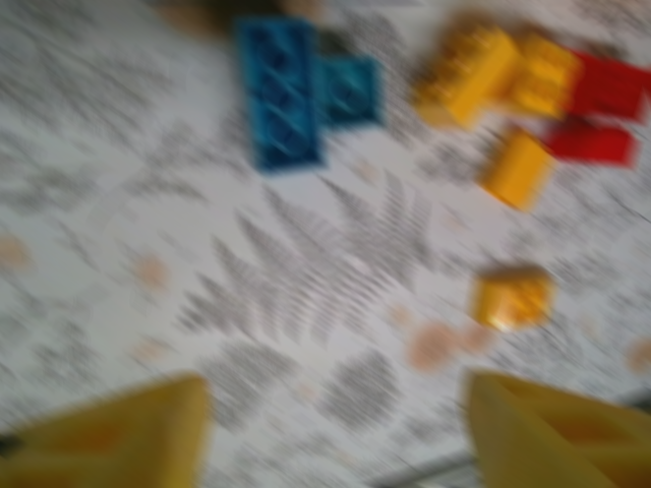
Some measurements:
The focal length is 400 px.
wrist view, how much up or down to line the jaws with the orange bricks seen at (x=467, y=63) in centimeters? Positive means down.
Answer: -6.7
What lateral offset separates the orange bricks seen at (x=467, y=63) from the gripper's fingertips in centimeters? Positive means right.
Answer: 6.7
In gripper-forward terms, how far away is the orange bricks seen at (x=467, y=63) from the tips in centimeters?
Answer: 14.7
